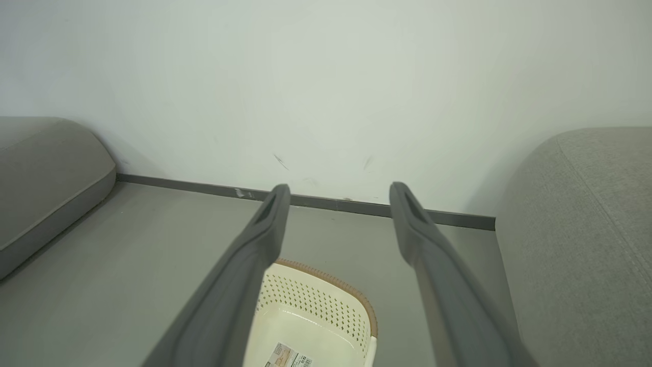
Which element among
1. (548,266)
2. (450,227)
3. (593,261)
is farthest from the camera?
(450,227)

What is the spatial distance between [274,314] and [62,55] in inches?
37.94

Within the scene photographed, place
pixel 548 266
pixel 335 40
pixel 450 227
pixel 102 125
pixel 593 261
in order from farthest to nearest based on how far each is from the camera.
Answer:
1. pixel 102 125
2. pixel 450 227
3. pixel 335 40
4. pixel 548 266
5. pixel 593 261

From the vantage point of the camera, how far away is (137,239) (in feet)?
2.593

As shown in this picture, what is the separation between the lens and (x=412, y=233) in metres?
0.083

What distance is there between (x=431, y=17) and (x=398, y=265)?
1.650 feet

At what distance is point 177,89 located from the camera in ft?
2.171

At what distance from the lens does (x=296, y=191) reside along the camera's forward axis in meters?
0.771

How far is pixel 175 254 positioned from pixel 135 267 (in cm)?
11.4

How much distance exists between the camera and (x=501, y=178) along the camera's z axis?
53.2 centimetres

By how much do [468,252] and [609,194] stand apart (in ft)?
1.216

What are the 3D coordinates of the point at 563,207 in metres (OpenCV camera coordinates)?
(0.296, 0.032, 0.303)

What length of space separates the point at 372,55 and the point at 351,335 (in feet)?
1.711

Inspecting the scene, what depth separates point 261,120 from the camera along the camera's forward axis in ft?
2.101

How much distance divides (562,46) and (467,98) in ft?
0.476

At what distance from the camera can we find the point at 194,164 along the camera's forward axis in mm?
849

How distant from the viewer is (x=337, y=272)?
1.984ft

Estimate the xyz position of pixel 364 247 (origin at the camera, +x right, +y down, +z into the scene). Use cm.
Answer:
(10.3, 17.0, 65.3)

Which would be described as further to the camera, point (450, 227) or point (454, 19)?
point (450, 227)

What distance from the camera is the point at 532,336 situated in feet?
1.042

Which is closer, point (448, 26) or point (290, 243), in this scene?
point (448, 26)

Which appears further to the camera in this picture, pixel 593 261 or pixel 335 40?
pixel 335 40

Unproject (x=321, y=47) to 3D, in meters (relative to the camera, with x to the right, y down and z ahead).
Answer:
(-0.008, -0.257, 0.480)
